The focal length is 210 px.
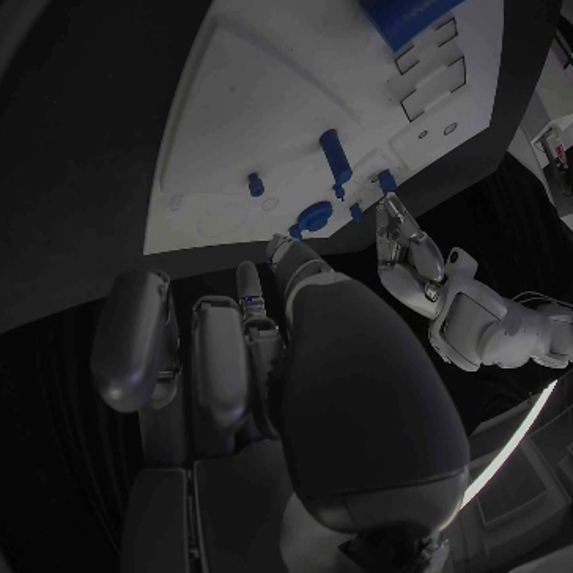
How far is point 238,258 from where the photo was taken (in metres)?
0.40

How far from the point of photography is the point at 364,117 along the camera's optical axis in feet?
0.58

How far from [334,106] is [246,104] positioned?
0.07 m

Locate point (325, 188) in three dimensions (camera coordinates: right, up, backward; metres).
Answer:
(0.053, 0.112, -0.284)

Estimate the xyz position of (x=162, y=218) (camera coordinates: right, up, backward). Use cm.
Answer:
(-12.7, 5.8, -19.4)

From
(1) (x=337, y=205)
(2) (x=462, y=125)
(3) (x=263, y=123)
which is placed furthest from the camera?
(1) (x=337, y=205)

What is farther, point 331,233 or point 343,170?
point 331,233

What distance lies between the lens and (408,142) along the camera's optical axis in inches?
8.68

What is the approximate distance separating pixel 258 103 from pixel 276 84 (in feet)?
0.05

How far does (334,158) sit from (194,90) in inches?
4.55

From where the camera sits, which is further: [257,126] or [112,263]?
[112,263]

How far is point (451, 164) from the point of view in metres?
0.34

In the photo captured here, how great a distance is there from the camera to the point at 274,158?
0.17m

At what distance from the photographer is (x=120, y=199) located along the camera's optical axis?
0.494ft

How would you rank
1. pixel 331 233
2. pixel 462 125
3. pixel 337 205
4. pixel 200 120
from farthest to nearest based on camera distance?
1. pixel 331 233
2. pixel 337 205
3. pixel 462 125
4. pixel 200 120

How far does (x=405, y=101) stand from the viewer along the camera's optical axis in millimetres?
139

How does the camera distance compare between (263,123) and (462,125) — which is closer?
(263,123)

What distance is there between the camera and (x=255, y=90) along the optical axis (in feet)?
0.36

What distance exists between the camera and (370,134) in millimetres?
203

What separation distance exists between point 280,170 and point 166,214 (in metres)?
0.12

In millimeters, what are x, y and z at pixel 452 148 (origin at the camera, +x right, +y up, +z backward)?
(279, 199, -266)

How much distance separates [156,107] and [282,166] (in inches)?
4.49

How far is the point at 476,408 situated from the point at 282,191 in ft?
4.78
